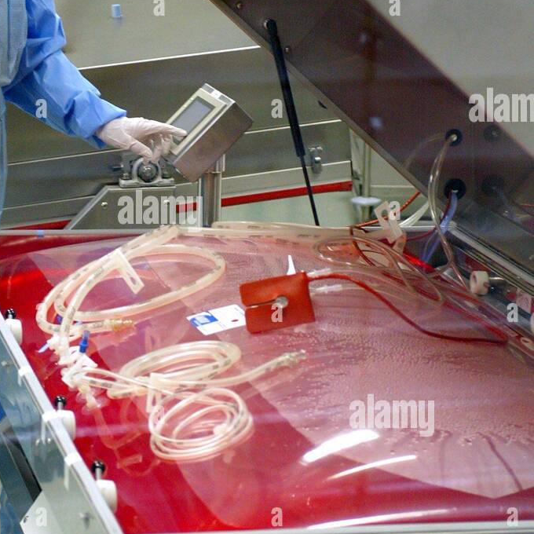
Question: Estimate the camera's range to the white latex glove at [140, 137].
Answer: Seen from the camera, the white latex glove at [140, 137] lies at a depth of 348.7 centimeters.

